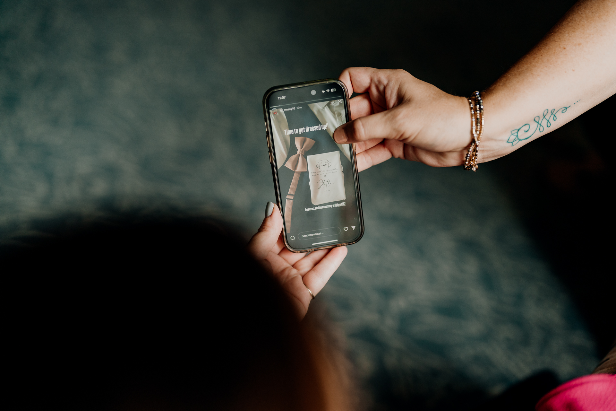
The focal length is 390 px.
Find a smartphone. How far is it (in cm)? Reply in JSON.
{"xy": [313, 164], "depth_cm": 35.6}
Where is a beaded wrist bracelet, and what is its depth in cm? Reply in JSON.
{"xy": [476, 130], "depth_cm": 32.2}
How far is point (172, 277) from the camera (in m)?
0.156
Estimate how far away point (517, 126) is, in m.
0.328
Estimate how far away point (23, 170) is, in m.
0.502
